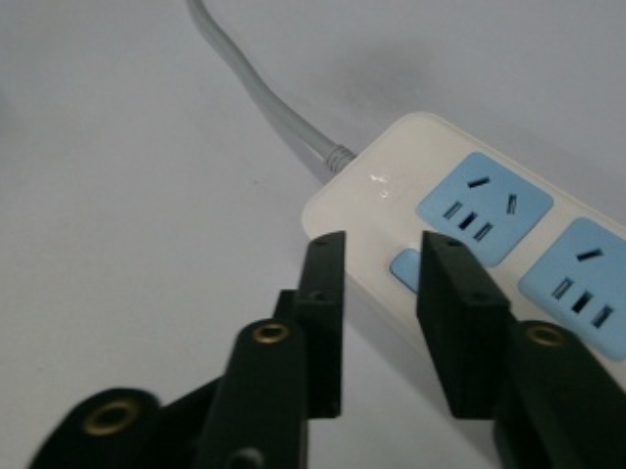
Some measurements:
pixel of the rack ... not in this picture
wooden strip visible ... false
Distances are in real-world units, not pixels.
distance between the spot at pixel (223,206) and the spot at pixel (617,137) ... 0.176 m
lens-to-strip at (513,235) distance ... 0.134 m
